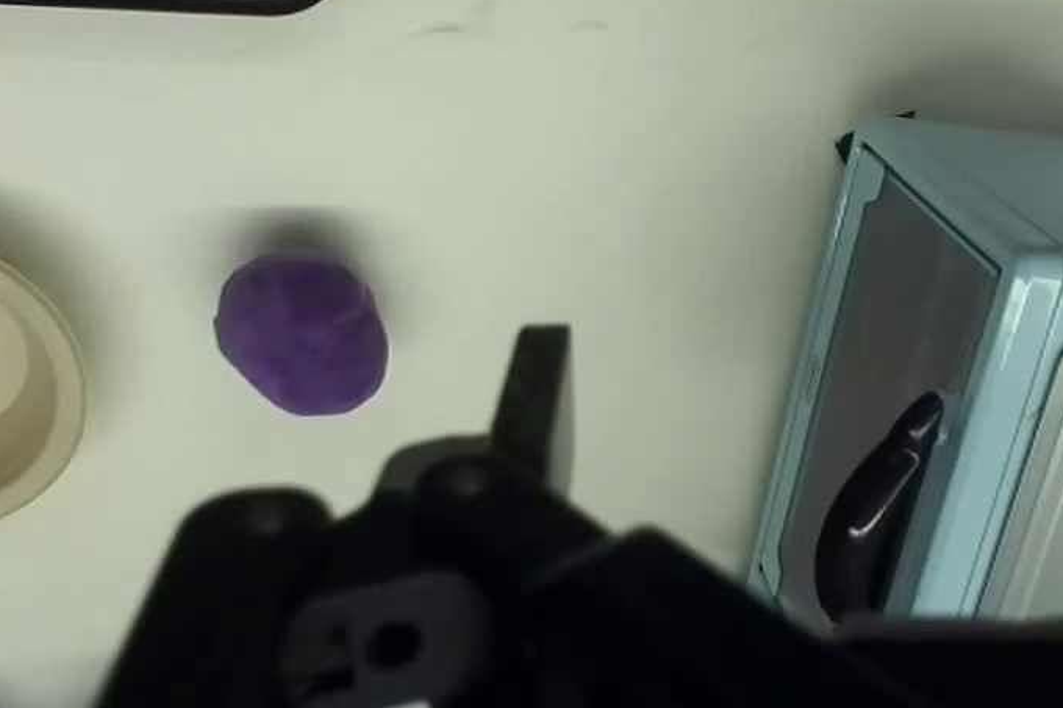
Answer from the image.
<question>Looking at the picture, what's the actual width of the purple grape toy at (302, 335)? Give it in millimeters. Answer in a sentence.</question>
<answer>The purple grape toy at (302, 335) is roughly 75 mm across.</answer>
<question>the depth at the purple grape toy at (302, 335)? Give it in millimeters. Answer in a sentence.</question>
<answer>The depth of the purple grape toy at (302, 335) is 515 mm.</answer>
